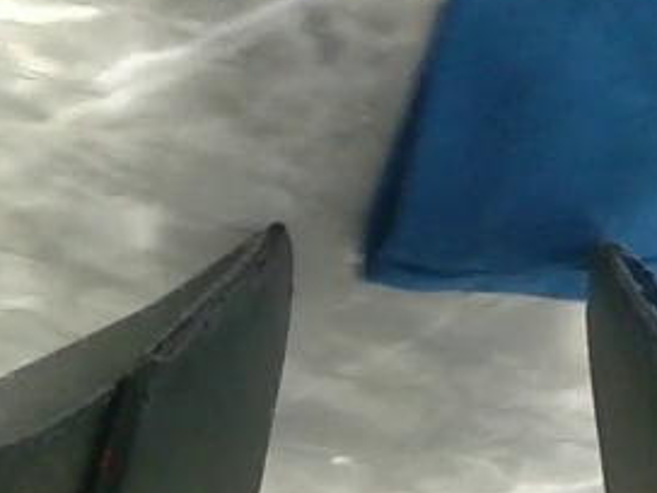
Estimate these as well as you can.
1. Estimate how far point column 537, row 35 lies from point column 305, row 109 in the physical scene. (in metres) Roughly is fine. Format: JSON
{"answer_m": 0.04}
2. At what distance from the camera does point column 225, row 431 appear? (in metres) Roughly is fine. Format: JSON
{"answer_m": 0.12}
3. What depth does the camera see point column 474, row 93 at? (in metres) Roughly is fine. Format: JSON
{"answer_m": 0.14}
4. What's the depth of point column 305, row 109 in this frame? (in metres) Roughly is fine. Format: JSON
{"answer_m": 0.14}
